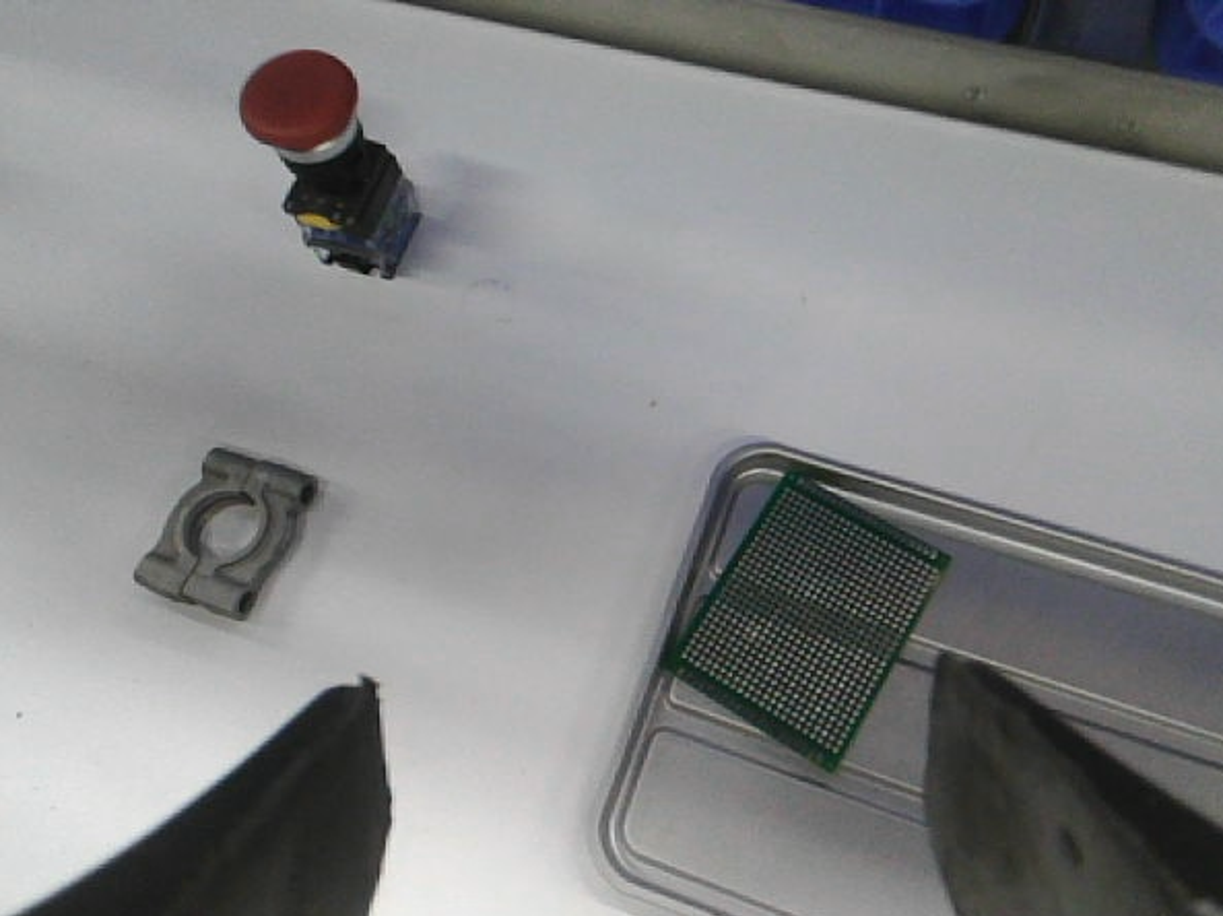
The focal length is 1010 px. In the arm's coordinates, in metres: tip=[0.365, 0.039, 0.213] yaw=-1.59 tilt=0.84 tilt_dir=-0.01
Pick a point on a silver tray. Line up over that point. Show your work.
Silver tray: at (1168, 659)
Where the gripper would land: (669, 906)
Offset right in the image ≈ 0.152 m
Offset up in the image ≈ 0.066 m
Image right, in the arm's axes = (cos(yaw), sin(yaw)) = (cos(-1.59), sin(-1.59)) = (-0.019, -1.000)
Image up, in the arm's axes = (-sin(yaw), cos(yaw)) = (1.000, -0.019)
Move = offset right × image right + offset up × image up = 0.152 × (-0.019, -1.000) + 0.066 × (1.000, -0.019) = (0.063, -0.153) m
Goal = tip + move = (0.365, 0.039) + (0.063, -0.153) = (0.428, -0.114) m
Length of the move = √(0.063² + (-0.153)²) = 0.165 m
Lined up already (within 0.02 m)? 0.165 ≥ 0.02, so no
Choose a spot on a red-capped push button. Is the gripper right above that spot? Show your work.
Red-capped push button: at (298, 102)
Where the gripper would land: (669, 906)
Offset right in the image ≈ -0.111 m
Offset up in the image ≈ 0.230 m
Image right, in the arm's axes = (cos(yaw), sin(yaw)) = (cos(-1.59), sin(-1.59)) = (-0.019, -1.000)
Image up, in the arm's axes = (-sin(yaw), cos(yaw)) = (1.000, -0.019)
Move = offset right × image right + offset up × image up = -0.111 × (-0.019, -1.000) + 0.230 × (1.000, -0.019) = (0.232, 0.107) m
Goal = tip + move = (0.365, 0.039) + (0.232, 0.107) = (0.597, 0.146) m
Length of the move = √(0.232² + 0.107²) = 0.255 m
Lined up (within 0.02 m)? 0.255 ≥ 0.02, so no
